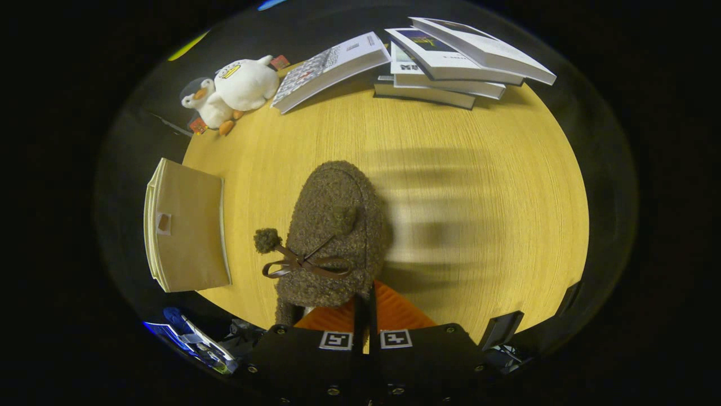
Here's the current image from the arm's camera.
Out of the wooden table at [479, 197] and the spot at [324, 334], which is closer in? spot at [324, 334]
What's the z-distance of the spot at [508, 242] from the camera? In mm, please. 186
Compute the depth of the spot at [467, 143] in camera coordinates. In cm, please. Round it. 22
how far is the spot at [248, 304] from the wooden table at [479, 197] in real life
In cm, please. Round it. 45
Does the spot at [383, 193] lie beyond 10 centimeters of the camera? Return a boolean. True
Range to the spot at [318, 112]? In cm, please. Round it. 29
